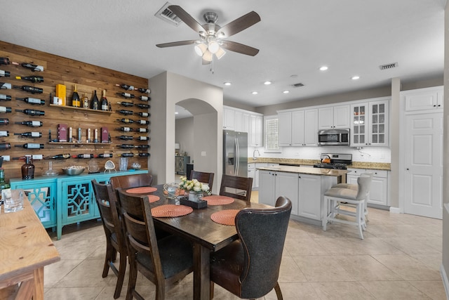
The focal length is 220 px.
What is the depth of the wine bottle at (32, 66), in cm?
308.3
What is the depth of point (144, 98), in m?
4.270
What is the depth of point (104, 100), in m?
3.746
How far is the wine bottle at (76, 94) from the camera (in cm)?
347.2
